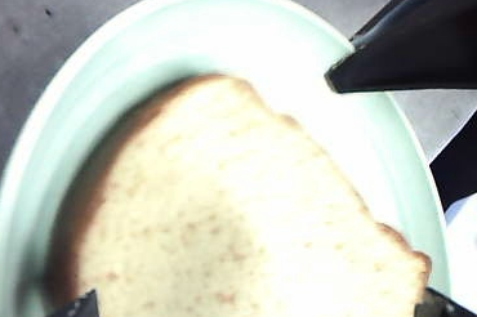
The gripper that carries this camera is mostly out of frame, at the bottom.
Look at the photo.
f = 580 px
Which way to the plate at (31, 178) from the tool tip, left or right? left
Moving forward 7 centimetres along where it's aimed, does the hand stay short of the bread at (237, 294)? no
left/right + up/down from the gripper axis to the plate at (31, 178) 5.5 centimetres left, 2.5 centimetres up
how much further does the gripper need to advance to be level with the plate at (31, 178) about 1.9 centimetres
